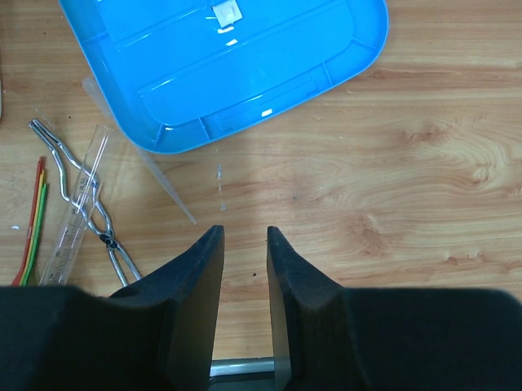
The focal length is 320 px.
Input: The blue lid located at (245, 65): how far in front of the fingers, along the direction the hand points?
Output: Around 175 mm to go.
